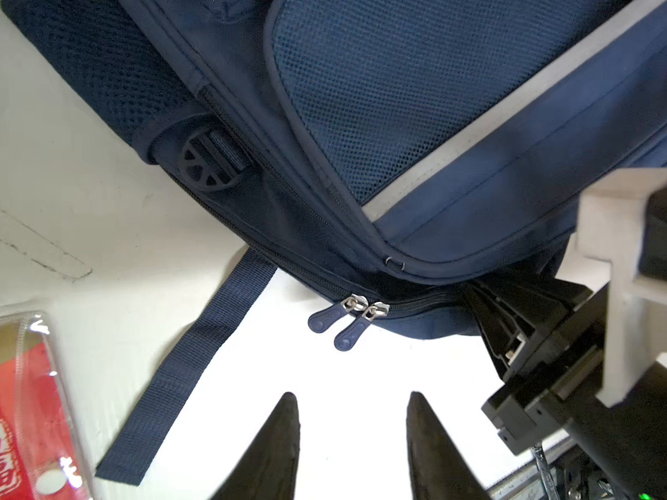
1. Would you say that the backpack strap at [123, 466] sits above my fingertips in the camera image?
no
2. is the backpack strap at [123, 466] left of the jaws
yes
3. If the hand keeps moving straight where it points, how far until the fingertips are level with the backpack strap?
0.030 meters
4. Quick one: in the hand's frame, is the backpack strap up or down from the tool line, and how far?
0.092 meters down
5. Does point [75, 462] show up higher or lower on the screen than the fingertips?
lower
